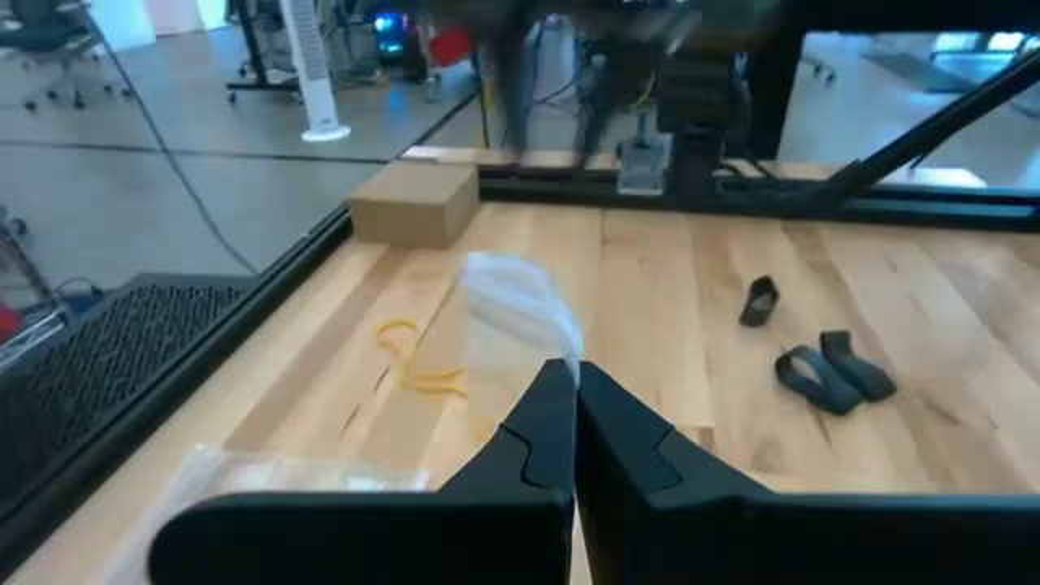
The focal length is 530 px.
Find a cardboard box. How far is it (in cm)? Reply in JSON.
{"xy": [416, 202], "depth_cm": 51.9}
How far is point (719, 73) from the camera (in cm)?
51.9
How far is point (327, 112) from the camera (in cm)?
333.4
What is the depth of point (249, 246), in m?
2.176
